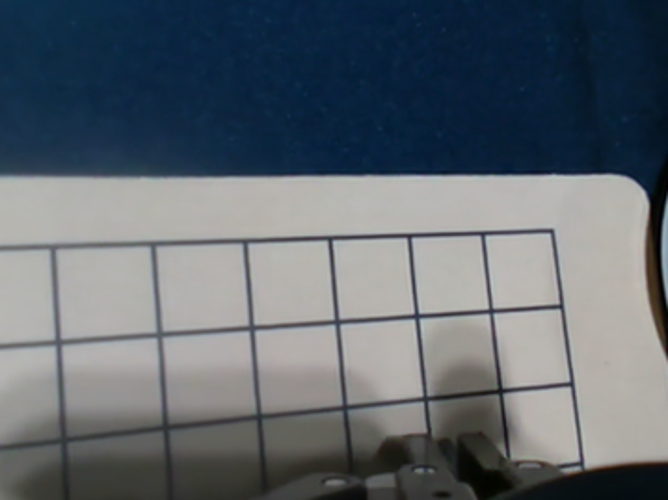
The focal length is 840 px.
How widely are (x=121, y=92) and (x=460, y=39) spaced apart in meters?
0.101

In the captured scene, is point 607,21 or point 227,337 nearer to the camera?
point 227,337

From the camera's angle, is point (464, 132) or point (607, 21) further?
point (607, 21)

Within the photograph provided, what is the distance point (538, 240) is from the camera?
0.250 meters

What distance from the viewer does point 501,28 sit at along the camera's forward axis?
0.842 feet

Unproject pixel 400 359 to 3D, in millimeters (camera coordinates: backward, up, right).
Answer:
(-229, -30, 18)

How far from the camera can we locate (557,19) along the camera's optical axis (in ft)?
0.869

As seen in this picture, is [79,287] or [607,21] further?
[607,21]

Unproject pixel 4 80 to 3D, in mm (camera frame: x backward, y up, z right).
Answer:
(-201, 41, -79)

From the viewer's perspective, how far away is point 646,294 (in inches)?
10.29

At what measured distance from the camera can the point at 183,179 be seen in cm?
21.3

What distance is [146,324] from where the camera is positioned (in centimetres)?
20.5

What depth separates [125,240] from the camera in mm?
206

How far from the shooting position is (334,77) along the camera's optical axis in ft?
0.768

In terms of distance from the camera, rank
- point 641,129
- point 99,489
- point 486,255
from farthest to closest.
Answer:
point 641,129, point 486,255, point 99,489

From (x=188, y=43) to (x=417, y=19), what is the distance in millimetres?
69

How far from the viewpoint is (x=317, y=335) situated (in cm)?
22.1

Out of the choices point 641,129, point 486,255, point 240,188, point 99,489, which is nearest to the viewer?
point 99,489

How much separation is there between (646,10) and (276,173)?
0.141 metres

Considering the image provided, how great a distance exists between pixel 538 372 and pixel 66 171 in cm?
14.1

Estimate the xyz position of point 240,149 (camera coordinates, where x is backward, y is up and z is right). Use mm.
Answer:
(-221, 26, -25)

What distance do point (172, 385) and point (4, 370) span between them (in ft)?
0.127
